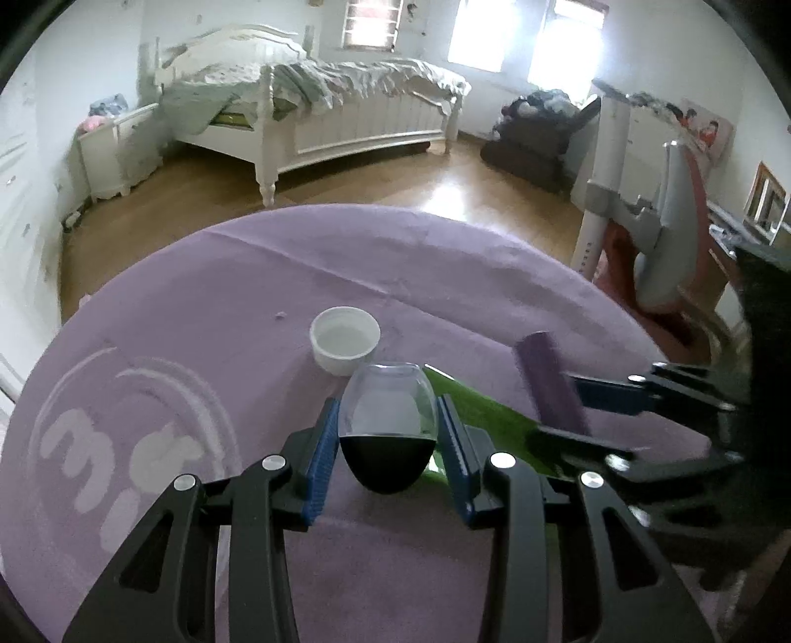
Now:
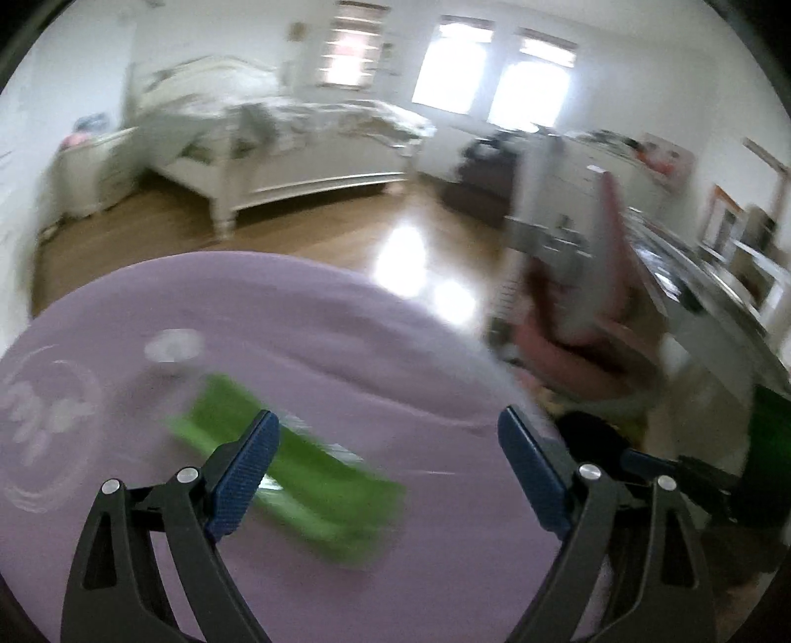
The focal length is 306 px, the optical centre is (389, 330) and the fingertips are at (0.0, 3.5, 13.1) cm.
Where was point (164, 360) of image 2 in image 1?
[344, 355]
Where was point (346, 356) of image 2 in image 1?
[541, 331]
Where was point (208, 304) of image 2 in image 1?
[358, 271]
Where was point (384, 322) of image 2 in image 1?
[560, 292]
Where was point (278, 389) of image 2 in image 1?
[495, 381]
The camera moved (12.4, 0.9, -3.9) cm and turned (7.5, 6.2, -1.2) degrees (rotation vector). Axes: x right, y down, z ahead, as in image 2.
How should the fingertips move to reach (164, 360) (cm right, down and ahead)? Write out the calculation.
Same point in image 1: (344, 355)
Lens distortion: too large to triangulate
Estimated depth ~ 19.5 cm
Right of the camera ~ -18.0 cm
Down from the camera ~ 2.4 cm
Offset = (right, down, depth) - fingertips = (-18.0, 2.4, 19.5) - (0.0, 3.5, 13.1) = (-18.0, -1.1, 6.4) cm
Between the fingers? no
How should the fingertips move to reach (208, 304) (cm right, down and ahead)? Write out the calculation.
Same point in image 1: (358, 271)
Lens distortion: too large to triangulate
Estimated depth ~ 24.9 cm
Right of the camera ~ -16.8 cm
Down from the camera ~ -2.4 cm
Offset = (right, down, depth) - fingertips = (-16.8, -2.4, 24.9) - (0.0, 3.5, 13.1) = (-16.8, -5.9, 11.8) cm
Between the fingers? no
